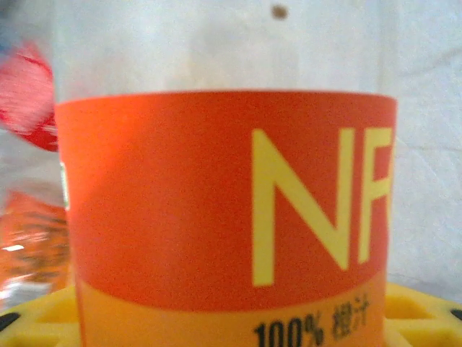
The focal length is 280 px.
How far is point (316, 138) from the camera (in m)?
0.05
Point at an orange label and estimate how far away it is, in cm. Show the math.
Position in the image: (238, 202)
Edges: (225, 92), (229, 311)
Apparent size = sqrt((229 - 225)^2 + (311 - 92)^2) = 219 px
Real size: about 3.5 cm
Depth = focal length * real size / apparent size = 280 * 3.5 / 219 = 4.5 cm
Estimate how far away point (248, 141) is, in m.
0.04
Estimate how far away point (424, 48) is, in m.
0.19
